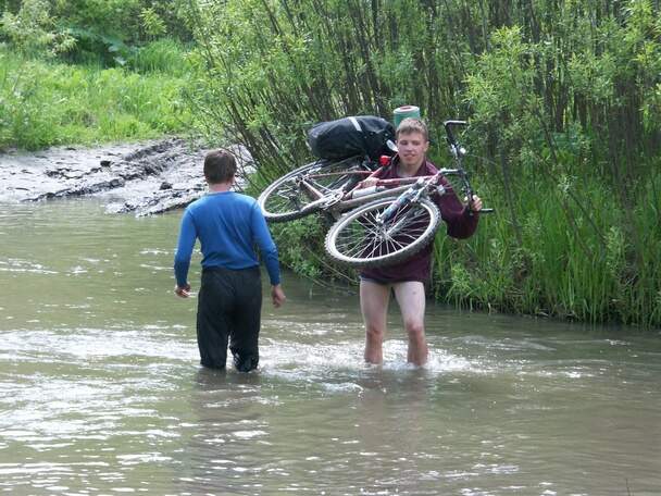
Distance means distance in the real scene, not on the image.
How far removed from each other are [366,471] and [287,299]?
904cm

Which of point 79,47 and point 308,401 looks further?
point 79,47

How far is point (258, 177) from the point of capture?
21.4 metres

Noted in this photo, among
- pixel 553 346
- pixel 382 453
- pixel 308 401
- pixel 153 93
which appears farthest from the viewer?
pixel 153 93

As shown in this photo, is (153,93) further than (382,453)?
Yes

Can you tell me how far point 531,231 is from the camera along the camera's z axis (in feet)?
53.4

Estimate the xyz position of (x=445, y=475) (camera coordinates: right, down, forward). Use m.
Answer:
(0.54, 1.08, 9.32)

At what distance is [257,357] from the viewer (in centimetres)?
1271

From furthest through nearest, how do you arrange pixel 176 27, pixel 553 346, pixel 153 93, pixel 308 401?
pixel 176 27 > pixel 153 93 > pixel 553 346 > pixel 308 401

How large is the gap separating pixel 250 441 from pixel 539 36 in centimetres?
776

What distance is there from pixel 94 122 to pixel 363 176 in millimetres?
22816

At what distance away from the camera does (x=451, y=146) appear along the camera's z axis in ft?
44.0

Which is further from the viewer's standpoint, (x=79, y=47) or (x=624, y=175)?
(x=79, y=47)

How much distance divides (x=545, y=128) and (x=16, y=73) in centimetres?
2133

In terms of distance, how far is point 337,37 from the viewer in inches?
742

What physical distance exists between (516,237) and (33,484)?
8116 mm

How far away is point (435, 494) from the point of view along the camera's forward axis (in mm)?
8837

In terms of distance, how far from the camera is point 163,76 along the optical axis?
43445mm

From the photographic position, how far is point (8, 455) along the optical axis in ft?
31.4

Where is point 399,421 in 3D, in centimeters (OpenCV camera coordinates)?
(39, 97, 1103)

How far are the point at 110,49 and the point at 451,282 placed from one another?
1123 inches

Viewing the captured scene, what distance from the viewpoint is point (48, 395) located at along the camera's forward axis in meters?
11.6

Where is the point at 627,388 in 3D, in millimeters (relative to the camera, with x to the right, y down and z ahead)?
(1909, 904, 12618)
